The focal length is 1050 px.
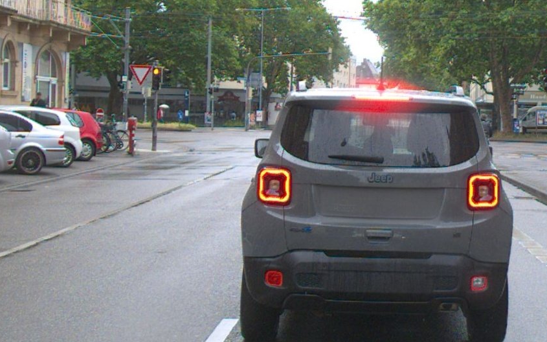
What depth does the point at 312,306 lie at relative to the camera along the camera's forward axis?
6436mm

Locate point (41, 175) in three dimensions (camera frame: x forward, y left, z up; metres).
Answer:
(25.97, 5.46, -0.09)

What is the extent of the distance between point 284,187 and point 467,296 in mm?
1304

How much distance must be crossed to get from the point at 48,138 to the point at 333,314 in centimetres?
2017

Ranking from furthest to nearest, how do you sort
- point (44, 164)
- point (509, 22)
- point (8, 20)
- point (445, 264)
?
point (509, 22) → point (8, 20) → point (44, 164) → point (445, 264)

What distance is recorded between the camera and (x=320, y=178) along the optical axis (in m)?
6.39

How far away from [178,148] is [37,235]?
102 feet

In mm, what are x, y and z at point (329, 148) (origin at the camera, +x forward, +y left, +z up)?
(6568, -354, 136)

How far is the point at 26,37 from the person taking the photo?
4369 cm

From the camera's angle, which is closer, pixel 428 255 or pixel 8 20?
pixel 428 255

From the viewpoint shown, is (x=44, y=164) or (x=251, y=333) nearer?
(x=251, y=333)

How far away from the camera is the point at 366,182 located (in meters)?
6.22

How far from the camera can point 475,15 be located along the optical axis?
2880 inches

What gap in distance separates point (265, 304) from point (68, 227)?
8570 millimetres

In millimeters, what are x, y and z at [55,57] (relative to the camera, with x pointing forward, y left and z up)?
(48204, 9608, 4828)

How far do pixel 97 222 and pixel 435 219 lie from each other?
9.48m

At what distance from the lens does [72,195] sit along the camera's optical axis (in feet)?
68.4

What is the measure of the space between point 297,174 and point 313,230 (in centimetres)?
34

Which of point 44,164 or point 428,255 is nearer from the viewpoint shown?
point 428,255

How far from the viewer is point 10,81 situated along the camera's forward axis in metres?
42.8

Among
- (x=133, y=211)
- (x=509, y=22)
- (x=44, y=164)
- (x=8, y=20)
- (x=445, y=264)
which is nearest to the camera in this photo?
(x=445, y=264)

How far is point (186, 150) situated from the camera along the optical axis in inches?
1738

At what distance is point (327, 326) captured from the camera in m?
6.64
